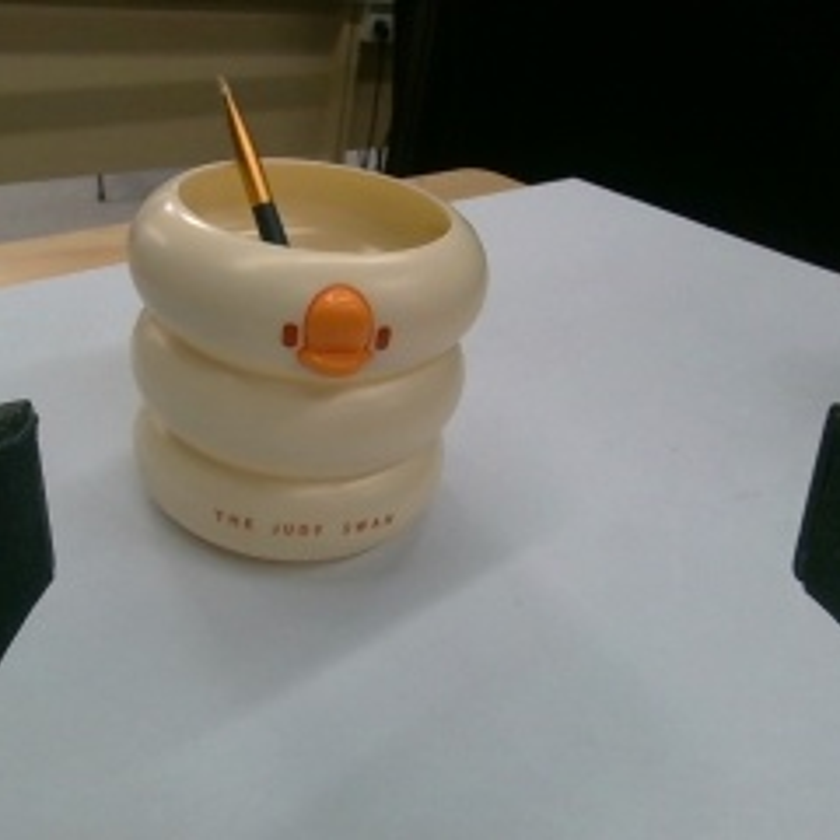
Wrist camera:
- Now find how far the orange bill-shaped knob @ <337, 323> is from the holder @ <302, 372>.
- 17 mm
- I'd like to know the width of the orange bill-shaped knob @ <337, 323>.
- 17 mm
- Report the depth value at the holder @ <302, 372>.
- 191 mm
